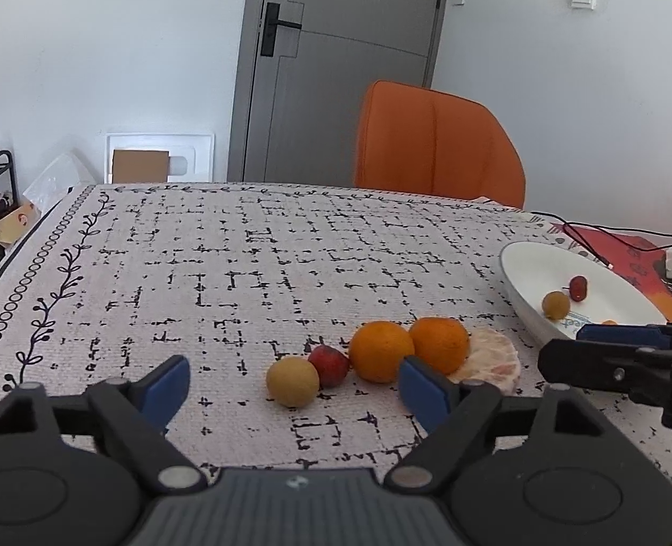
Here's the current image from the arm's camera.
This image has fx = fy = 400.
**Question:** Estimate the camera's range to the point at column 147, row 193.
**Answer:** 1.3 feet

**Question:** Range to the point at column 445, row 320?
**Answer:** 0.8 feet

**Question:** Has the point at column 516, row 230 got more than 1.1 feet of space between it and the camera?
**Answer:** yes

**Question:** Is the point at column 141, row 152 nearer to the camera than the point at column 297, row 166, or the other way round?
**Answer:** the point at column 141, row 152

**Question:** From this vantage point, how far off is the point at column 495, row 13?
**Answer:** 4.0 feet

